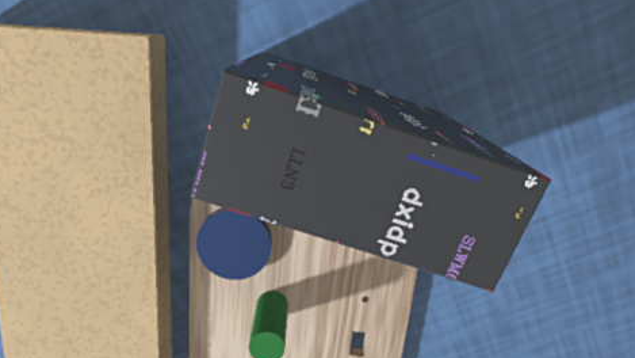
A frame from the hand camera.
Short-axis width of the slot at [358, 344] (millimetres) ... 10 mm
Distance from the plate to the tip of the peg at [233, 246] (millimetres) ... 9 mm
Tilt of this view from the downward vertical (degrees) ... 16 degrees
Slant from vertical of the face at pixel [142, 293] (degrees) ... 90 degrees
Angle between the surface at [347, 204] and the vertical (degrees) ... 90 degrees
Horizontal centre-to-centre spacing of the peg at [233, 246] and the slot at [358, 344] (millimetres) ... 102 mm
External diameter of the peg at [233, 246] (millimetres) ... 43 mm
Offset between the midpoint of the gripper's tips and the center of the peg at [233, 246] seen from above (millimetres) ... 72 mm
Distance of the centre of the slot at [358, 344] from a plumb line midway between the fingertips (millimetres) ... 123 mm
